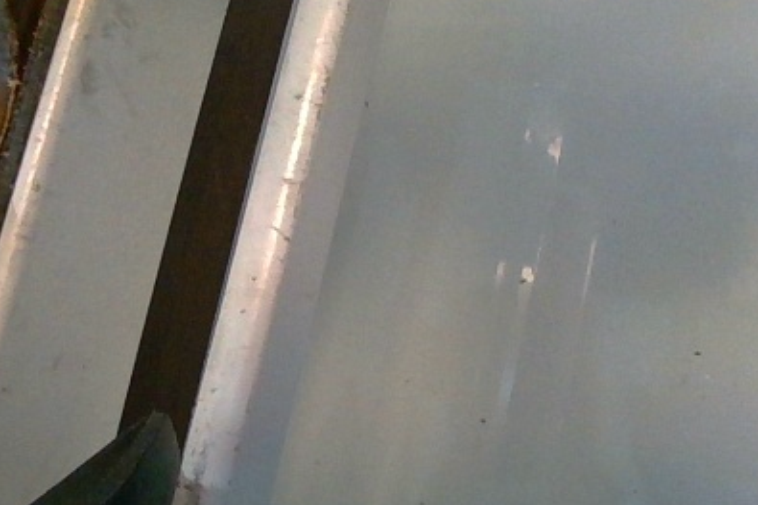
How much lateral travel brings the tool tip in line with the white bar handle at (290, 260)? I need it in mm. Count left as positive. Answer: 23
